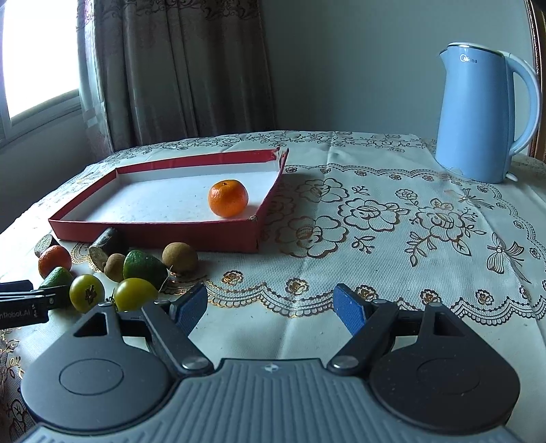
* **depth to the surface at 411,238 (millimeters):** 217
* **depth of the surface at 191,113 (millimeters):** 914
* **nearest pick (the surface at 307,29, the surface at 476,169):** surface at 476,169
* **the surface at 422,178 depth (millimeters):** 322
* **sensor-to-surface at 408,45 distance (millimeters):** 693
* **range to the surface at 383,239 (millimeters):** 222
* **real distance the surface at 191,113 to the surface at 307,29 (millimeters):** 669
